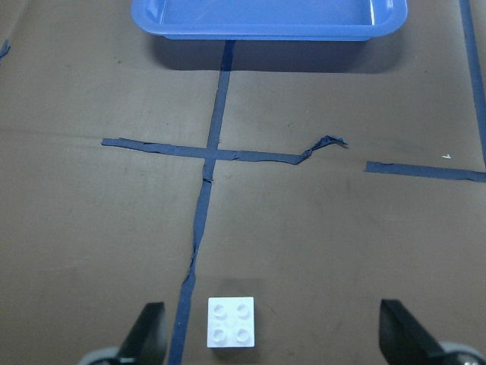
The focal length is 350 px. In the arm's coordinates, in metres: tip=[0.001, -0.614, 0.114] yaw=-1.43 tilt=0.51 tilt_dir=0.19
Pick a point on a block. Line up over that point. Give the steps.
Block: at (230, 315)
Going straight down, the gripper lands at: (267, 321)
Gap right in the picture ≈ -0.026 m
Gap up in the picture ≈ 0.004 m
Picture right, in the arm's axes = (cos(yaw), sin(yaw)) = (cos(-1.43), sin(-1.43)) = (0.140, -0.990)
Picture up, in the arm's axes = (-sin(yaw), cos(yaw)) = (0.990, 0.140)
Move = gap right · picture right + gap up · picture up = -0.026 · (0.140, -0.990) + 0.004 · (0.990, 0.140) = (0.000, 0.026) m
Goal = tip + move = (0.001, -0.614) + (0.000, 0.026) = (0.001, -0.588) m
Distance to move = √(0.000² + 0.026²) = 0.026 m
Lined up already (within 0.02 m)? 0.026 ≥ 0.02, so no
